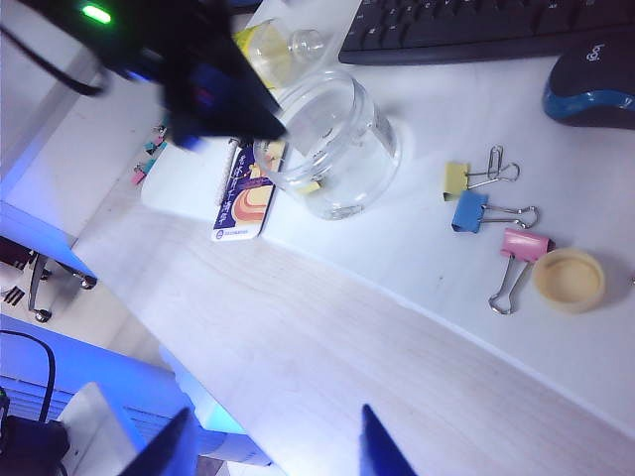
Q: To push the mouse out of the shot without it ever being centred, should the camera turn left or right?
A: Left
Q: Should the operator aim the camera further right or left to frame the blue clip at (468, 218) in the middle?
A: Right
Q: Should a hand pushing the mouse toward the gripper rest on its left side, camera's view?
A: No
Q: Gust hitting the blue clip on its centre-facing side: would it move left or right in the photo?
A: Right
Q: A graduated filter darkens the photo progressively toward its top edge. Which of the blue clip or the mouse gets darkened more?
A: The mouse
